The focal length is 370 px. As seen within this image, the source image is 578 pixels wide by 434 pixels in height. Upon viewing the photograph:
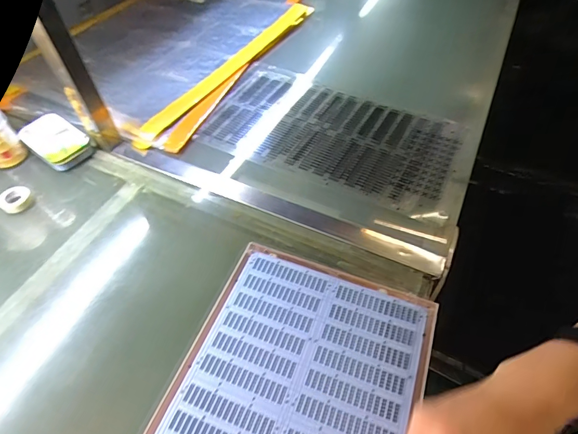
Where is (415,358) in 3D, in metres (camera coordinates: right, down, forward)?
(0.123, 0.138, 0.356)

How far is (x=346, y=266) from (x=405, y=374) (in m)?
0.127

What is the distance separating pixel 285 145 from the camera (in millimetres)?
547

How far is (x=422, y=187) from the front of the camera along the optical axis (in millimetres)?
494

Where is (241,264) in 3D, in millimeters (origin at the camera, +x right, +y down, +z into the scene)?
(-55, 55, 424)

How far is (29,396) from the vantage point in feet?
1.126

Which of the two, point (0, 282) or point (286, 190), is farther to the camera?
point (0, 282)

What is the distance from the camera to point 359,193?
490mm

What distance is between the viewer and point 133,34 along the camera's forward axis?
28.97 inches

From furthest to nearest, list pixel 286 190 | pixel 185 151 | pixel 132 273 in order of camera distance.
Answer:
1. pixel 185 151
2. pixel 286 190
3. pixel 132 273

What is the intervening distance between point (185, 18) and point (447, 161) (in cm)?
60.9

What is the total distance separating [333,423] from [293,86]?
51.9 cm

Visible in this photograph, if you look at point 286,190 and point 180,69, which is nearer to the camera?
point 286,190

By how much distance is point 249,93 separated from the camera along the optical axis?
629 mm

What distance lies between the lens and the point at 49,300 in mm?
402

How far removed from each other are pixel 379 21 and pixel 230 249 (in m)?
0.854

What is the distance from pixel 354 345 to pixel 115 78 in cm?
58.0

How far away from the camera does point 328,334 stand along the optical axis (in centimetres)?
37.2

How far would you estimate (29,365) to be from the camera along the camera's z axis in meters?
0.360

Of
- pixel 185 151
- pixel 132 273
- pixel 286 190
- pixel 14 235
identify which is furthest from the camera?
pixel 14 235

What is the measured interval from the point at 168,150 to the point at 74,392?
0.328 m

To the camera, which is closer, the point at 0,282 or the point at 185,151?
the point at 185,151

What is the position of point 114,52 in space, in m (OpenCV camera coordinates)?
(-0.325, -0.306, 0.680)
